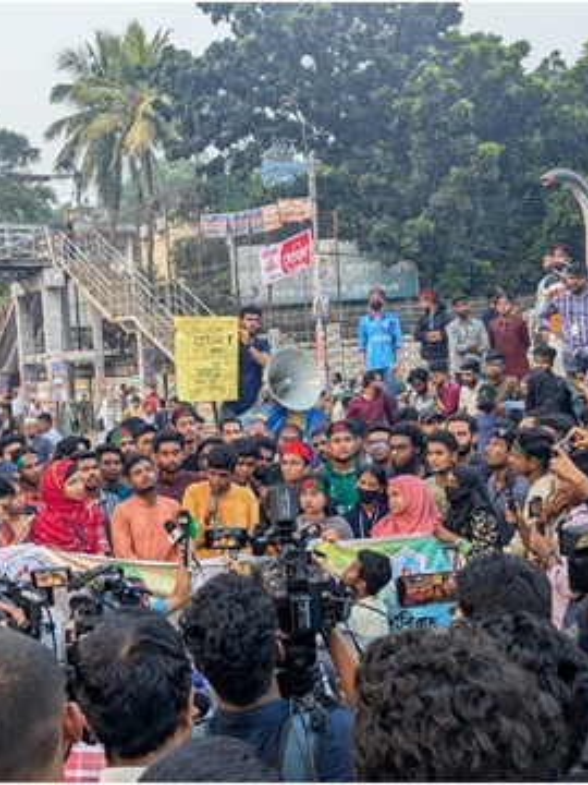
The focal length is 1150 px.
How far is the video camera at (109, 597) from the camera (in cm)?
393.7
